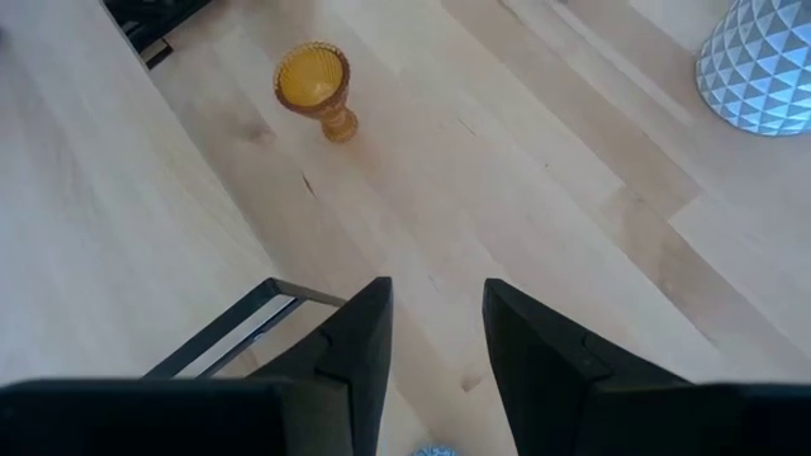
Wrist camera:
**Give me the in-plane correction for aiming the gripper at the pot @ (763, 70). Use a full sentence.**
To center the pot @ (763, 70) on the tool axis, the gripper moves 10.7 in right and 2.3 in up.

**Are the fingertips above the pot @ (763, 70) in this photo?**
Nope.

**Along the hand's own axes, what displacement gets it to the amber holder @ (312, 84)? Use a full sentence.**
The gripper should go 3.6 in left, 1.8 in up and 11.5 in forward.

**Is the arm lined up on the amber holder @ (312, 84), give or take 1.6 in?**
Nope

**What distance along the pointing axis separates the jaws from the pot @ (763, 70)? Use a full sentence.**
Projected onto the approach axis, the distance from the fingertips to the pot @ (763, 70) comes to 9.7 in.

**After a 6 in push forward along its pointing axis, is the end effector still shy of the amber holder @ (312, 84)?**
Yep

